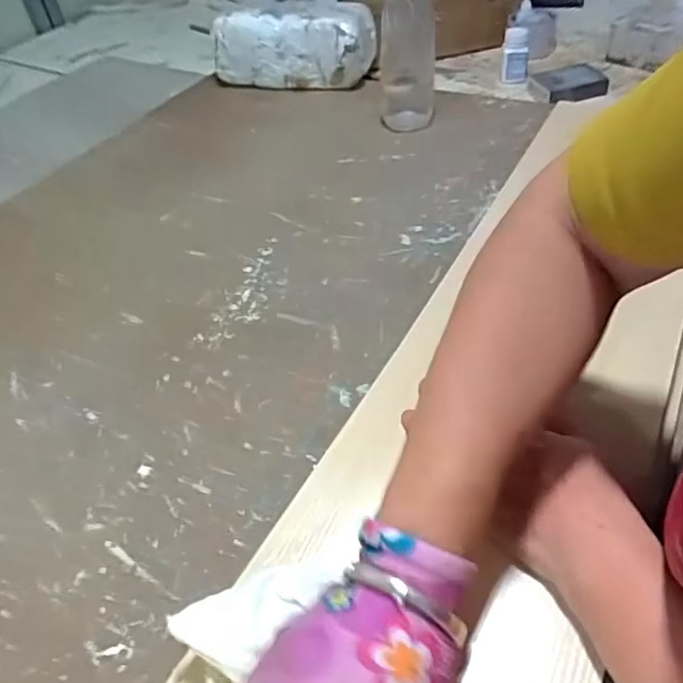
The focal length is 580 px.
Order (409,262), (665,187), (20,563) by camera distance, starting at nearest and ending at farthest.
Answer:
(665,187)
(20,563)
(409,262)

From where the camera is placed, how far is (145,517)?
1.425ft

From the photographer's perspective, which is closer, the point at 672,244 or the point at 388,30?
the point at 672,244

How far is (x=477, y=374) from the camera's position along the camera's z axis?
296 mm

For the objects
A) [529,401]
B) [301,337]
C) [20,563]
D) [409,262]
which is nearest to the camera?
[529,401]

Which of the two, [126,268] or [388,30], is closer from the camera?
[126,268]

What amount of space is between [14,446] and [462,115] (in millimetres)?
731

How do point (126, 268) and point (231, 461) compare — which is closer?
point (231, 461)

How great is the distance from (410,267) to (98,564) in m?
0.406

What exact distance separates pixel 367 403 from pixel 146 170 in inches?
21.34

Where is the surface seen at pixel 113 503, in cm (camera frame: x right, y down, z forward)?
(-17.5, 12.5, 44.6)

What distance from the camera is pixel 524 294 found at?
11.87 inches

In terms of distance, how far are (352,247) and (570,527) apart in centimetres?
42.8

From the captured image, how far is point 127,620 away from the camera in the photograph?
0.381 metres

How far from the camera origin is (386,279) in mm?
617

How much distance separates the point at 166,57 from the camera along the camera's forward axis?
122.4cm

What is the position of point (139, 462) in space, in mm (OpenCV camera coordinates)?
(-163, 98, 470)

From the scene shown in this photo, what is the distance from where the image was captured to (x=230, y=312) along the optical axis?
0.597m

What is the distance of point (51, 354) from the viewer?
0.585 metres

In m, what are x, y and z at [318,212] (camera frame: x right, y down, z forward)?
(-0.028, -0.161, 0.737)

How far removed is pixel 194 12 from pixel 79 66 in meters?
0.359

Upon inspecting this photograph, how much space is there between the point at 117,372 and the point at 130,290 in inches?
4.91

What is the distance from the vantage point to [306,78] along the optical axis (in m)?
1.001
